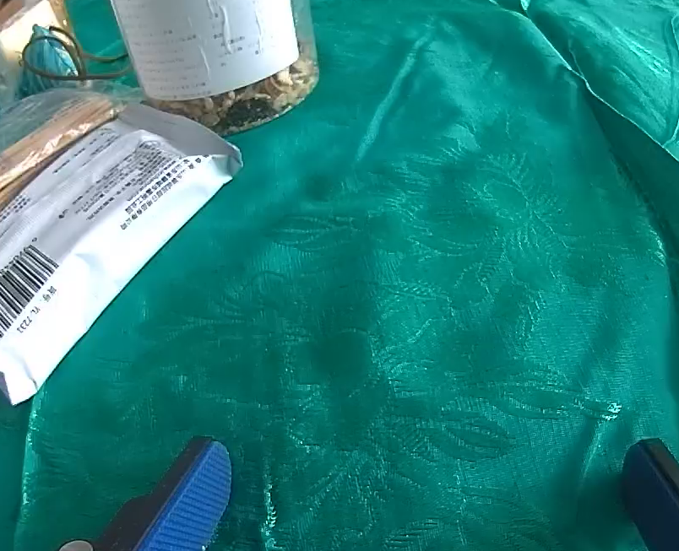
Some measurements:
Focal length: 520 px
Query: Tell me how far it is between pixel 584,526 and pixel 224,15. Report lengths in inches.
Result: 7.8
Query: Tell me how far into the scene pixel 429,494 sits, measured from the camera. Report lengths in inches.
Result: 4.2
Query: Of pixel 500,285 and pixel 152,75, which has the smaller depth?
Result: pixel 500,285
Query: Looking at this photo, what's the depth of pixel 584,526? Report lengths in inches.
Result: 3.7
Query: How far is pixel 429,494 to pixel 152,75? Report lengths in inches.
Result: 7.3
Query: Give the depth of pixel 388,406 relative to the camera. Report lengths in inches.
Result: 4.9
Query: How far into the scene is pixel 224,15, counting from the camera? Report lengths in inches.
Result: 6.9
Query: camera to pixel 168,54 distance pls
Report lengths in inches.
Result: 7.3
